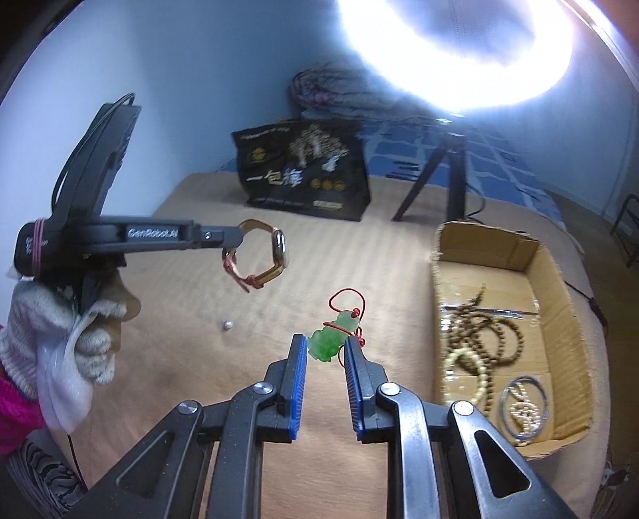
Query: Along the viewing direction, how far away is the surface at (231, 265)? No need to be exact.
Result: 8 inches
Query: The surface at (364, 135) is it farther from camera than the surface at (332, 424)? True or false?
Result: True
Query: depth from camera for the surface at (189, 354)
No need to be exact.
Result: 10 inches
Query: I need to know: is the surface at (488, 159) nearer the camera than the surface at (225, 264) is? True or false?
Result: False
